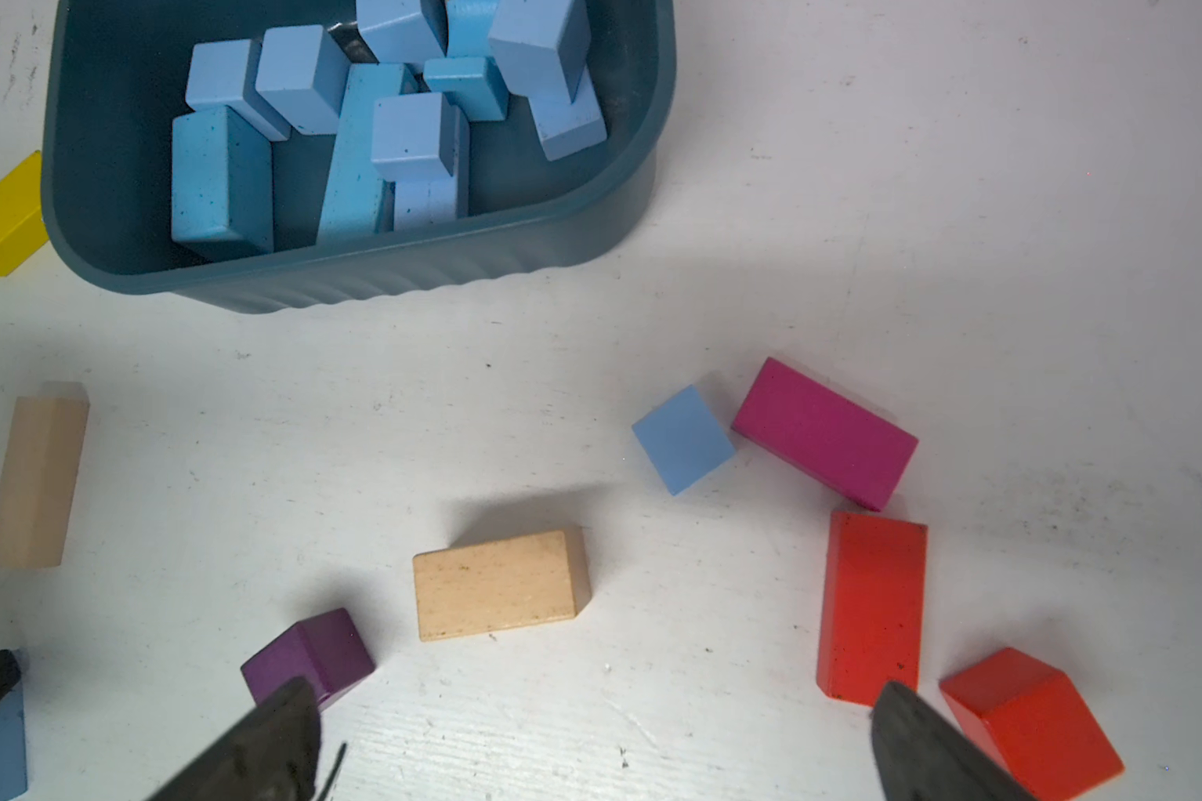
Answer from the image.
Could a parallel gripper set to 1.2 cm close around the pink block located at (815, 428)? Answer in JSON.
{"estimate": false}

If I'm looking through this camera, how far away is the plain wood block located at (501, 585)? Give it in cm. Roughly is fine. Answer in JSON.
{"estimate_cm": 19}

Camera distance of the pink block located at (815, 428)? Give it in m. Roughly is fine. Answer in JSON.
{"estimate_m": 0.20}

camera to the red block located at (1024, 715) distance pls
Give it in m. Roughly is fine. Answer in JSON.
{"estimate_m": 0.16}

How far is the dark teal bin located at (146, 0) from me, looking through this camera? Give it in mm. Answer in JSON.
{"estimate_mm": 239}

